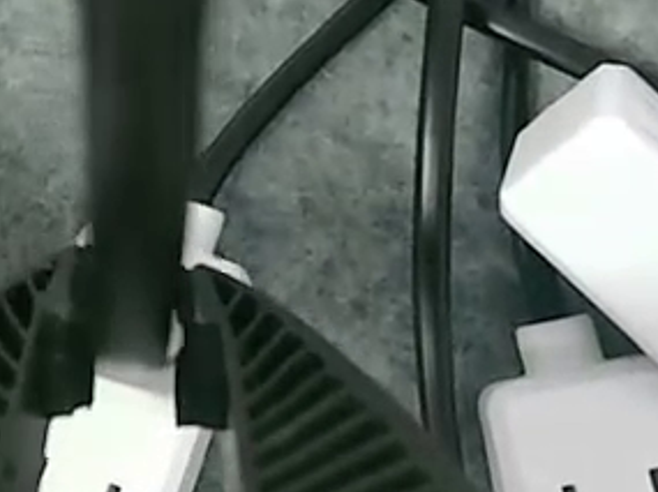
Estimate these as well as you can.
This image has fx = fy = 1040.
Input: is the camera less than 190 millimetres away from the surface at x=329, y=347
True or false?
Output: True.
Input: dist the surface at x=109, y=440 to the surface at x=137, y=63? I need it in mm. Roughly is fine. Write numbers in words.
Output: Seventy-eight millimetres.
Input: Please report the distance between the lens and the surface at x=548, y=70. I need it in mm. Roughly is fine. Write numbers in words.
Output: One hundred seventy-four millimetres.
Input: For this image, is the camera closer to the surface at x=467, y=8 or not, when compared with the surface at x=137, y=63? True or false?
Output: False.
